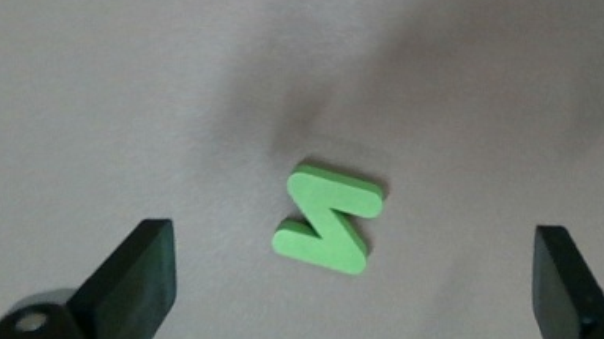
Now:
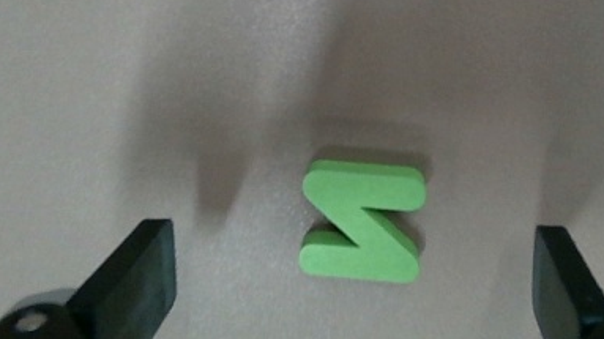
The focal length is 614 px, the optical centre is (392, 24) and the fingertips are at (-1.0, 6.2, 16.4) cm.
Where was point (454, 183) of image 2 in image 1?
[407, 202]
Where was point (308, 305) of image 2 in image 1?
[271, 279]
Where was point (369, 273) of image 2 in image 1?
[326, 262]
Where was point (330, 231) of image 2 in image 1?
[301, 223]
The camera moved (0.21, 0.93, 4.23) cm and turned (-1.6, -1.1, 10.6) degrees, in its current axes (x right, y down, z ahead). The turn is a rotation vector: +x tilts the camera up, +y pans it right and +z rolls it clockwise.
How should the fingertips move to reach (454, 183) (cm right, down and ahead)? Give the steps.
Same point in image 1: (407, 202)
Lens distortion: small
With the camera's turn undone = (407, 202) rotated by (1.6, 1.1, -10.6) degrees = (449, 177)
Parallax in y = 177 - 183 = -6 px, too small to triangulate
Depth by eye: about 16.3 cm
Right of the camera = (x - centre x) * depth / focal length = (454 - 392) * 16.3 / 614 = 1.6 cm
Down from the camera = (y - centre y) * depth / focal length = (183 - 24) * 16.3 / 614 = 4.2 cm
From the fingertips = (right, down, depth) - fingertips = (1.6, 4.2, 16.3) - (-1.0, 6.2, 16.4) = (2.6, -2.0, -0.1) cm
Would closing now pinch that exact spot? no
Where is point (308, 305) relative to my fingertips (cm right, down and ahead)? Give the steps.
Same point in image 1: (271, 279)
Lens distortion: small
With the camera's turn undone = (271, 279) rotated by (1.6, 1.1, -10.6) degrees = (331, 275)
Parallax in y = 275 - 305 = -30 px
Pixels from centre = 275 - 24 = 251 px
Depth = (focal length * move down - pixels from centre * move ahead) / parallax = (614 * 0.93 - 251 * 4.23) / (-30) = (571.02 - 1061.73) / (-30) = -490.71 / (-30) = 16.4 cm
Right of the camera = (x - centre x) * depth / focal length = (308 - 392) * 16.4 / 614 = -2.2 cm
Down from the camera = (y - centre y) * depth / focal length = (305 - 24) * 16.4 / 614 = 7.5 cm
From the fingertips = (right, down, depth) - fingertips = (-2.2, 7.5, 16.4) - (-1.0, 6.2, 16.4) = (-1.2, 1.3, 0.0) cm
Would closing now pinch that exact spot? maybe
